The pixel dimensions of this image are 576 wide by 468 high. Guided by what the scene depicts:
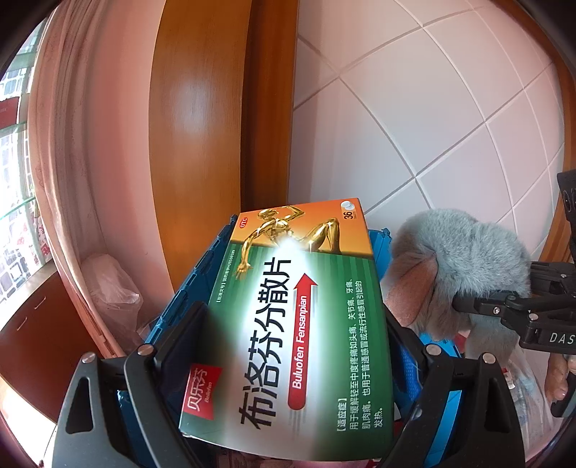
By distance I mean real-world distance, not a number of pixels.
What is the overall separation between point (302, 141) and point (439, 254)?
61.7 cm

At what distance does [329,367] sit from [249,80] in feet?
2.082

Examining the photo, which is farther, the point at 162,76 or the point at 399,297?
the point at 162,76

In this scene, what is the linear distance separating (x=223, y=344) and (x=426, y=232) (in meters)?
0.144

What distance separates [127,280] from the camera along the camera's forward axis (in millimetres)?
882

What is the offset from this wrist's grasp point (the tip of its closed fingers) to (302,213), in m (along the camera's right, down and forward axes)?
(0.011, -0.054, 0.011)

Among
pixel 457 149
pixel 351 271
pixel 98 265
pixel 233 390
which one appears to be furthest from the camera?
pixel 98 265

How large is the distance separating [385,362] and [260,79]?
638 mm

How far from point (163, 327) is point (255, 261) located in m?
0.204

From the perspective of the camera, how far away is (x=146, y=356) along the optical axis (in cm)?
6.3

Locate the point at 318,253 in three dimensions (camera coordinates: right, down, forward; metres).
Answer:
(0.017, 0.005, 0.116)

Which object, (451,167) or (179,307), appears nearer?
(179,307)

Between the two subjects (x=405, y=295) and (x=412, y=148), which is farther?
(x=412, y=148)

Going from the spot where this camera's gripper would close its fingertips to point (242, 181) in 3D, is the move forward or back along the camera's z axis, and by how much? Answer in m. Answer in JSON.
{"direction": "forward", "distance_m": 0.452}

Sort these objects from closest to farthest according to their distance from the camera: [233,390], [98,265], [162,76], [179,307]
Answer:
[233,390]
[179,307]
[162,76]
[98,265]

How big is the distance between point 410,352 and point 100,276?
1202mm

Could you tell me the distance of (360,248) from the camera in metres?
0.113

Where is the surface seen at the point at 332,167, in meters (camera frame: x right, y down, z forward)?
(0.149, -0.242, 0.672)

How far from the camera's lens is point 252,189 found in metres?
0.629

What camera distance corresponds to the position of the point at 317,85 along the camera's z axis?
0.553m

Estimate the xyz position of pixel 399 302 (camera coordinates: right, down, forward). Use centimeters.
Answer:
(7.7, 4.0, 13.4)

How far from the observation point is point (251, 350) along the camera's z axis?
8.6 centimetres

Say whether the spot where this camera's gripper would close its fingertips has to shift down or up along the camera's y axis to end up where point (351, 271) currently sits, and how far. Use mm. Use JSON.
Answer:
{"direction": "up", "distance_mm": 21}

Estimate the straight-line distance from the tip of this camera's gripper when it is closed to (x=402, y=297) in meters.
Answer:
0.079

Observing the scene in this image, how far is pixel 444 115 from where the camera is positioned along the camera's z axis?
51.8cm

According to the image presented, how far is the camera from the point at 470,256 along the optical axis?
4.33 inches

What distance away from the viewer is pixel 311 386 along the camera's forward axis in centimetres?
7.1
